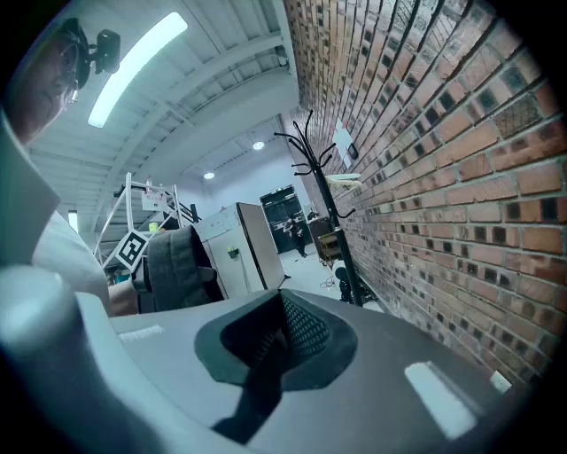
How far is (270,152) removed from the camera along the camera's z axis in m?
5.768

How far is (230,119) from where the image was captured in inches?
53.56

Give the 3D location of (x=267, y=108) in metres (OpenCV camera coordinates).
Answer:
(-0.215, -1.449, 1.365)

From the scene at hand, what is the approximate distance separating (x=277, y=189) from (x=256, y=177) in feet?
3.796

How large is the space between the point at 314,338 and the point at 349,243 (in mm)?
1951

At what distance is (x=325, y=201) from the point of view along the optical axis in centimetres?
76.5

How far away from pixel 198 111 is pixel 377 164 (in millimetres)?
1971

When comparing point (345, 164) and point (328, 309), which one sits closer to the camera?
point (328, 309)

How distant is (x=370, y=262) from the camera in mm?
1163

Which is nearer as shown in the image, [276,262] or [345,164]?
[345,164]

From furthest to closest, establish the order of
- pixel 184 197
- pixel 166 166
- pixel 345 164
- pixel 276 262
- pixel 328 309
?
pixel 184 197 > pixel 276 262 > pixel 166 166 > pixel 345 164 > pixel 328 309

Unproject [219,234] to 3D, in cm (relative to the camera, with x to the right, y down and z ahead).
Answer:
(-122.7, 19.5, 237.7)

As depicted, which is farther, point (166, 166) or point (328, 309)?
point (166, 166)

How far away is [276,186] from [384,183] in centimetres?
541.3

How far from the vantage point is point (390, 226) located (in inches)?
26.65

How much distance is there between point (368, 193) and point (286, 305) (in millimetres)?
977

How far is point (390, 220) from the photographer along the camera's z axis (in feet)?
2.167

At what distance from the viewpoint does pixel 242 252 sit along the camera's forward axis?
88.14 inches

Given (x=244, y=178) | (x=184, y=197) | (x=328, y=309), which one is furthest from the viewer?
(x=244, y=178)

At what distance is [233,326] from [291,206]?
5758mm

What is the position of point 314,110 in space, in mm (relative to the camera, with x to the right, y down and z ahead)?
(298, -1107, 1055)

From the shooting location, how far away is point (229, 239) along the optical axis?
231.0 cm

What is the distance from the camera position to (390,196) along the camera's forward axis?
0.593m
